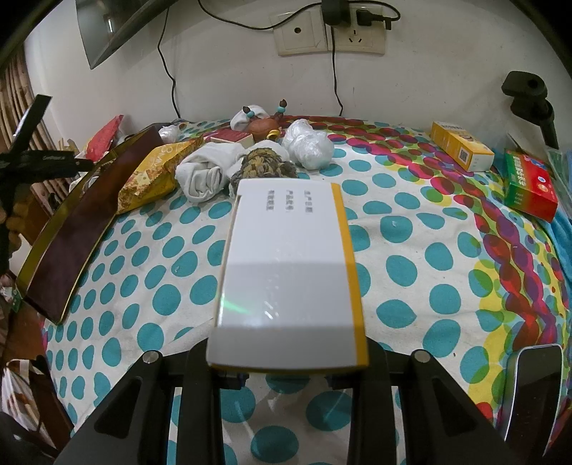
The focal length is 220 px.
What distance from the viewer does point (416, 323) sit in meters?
0.108

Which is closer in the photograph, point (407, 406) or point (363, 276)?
point (407, 406)

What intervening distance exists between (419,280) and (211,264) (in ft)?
0.495

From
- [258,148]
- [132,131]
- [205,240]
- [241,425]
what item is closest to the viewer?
[241,425]

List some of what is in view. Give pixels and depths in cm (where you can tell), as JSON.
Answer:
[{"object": "phone", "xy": [533, 390]}, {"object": "green-and-red carton", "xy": [531, 184]}, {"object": "yellow carton", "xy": [461, 145], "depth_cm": 18.5}, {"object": "tray", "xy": [72, 229]}]

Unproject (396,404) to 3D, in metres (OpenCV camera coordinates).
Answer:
(0.060, 0.088, 0.084)

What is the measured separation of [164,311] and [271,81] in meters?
0.387

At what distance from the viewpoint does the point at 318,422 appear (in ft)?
0.282

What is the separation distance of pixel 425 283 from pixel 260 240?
11.4 cm

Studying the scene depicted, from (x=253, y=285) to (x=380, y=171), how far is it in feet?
0.634

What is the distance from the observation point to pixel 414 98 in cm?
23.8

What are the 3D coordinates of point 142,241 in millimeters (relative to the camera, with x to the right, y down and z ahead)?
(-152, -1, 198)

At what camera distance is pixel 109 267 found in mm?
183

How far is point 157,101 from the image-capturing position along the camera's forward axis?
433 mm

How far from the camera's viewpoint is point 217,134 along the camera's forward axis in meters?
0.272

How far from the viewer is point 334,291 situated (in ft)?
0.243

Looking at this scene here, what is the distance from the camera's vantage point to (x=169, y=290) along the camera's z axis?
153 millimetres

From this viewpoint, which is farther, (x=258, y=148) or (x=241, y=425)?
(x=258, y=148)
